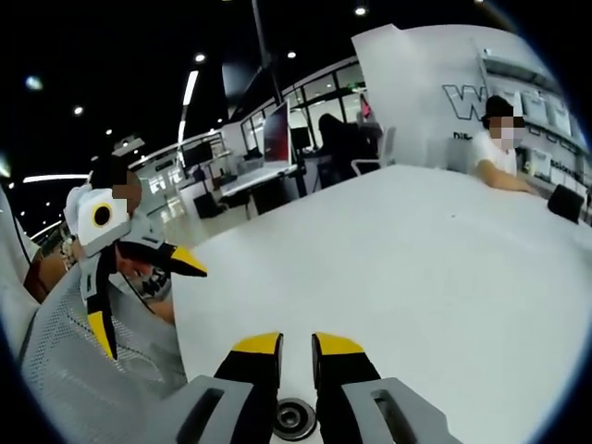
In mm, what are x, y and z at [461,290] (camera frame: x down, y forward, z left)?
(75, 194, -225)

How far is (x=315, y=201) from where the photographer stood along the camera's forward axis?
0.63 metres

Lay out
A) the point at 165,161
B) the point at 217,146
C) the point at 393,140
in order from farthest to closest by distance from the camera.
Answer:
the point at 217,146 → the point at 165,161 → the point at 393,140

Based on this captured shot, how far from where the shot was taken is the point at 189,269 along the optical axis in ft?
0.64

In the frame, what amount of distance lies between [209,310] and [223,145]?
556.0 cm

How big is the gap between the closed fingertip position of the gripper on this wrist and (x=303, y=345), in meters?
0.09

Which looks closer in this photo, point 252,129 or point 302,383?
point 302,383

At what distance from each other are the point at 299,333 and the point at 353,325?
65mm

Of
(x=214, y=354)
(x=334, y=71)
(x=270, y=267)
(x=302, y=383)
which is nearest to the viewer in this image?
(x=302, y=383)

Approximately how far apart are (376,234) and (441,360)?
278mm

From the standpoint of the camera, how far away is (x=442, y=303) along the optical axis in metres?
0.19

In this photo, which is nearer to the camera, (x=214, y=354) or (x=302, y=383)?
(x=302, y=383)

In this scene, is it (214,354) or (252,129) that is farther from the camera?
(252,129)

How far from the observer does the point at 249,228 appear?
539 mm

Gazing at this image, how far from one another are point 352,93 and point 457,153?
2171 mm

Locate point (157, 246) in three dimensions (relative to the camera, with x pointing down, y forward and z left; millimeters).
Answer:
(12, 189, 166)

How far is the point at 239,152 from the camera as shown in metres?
5.02

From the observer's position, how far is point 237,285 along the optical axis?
31.9 centimetres

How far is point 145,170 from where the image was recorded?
374.6 cm

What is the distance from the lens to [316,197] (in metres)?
0.67

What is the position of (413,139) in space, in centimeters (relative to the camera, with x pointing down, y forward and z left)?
(-119.9, 189.3, -142.6)

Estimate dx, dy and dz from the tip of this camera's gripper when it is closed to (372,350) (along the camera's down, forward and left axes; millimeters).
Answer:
(58, 46, -74)

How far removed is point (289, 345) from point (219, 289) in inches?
6.99

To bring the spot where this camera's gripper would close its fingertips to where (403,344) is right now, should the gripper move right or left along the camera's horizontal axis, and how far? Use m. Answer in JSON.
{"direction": "right", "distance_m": 0.109}

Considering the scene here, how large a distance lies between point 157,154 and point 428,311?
5.76 m

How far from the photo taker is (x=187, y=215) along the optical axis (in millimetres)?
3592

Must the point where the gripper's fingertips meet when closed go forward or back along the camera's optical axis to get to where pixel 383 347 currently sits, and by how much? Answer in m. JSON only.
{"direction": "forward", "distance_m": 0.045}
